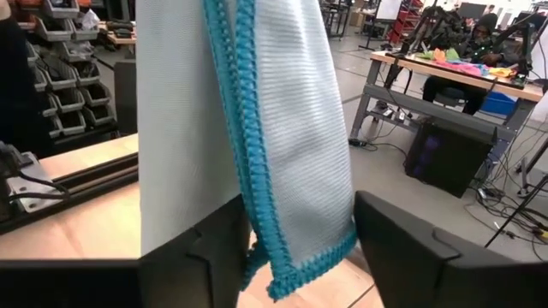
More than 0.92 metres between the camera and the spot at pixel column 446, row 147?
yes
Depth reading at the spot at pixel column 450, row 181 in m? Round it.
about 2.2 metres
What's the distance between the spot at pixel column 302, row 177 and the spot at pixel column 402, row 109 in m? Round it.
about 2.9 metres
Which of the two, the spot at pixel column 527, row 45 or the spot at pixel column 302, row 177, is further from the camera?
the spot at pixel column 527, row 45
The spot at pixel column 450, row 181 from the spot at pixel column 79, row 41, distance in m? Round it.
about 2.8 metres
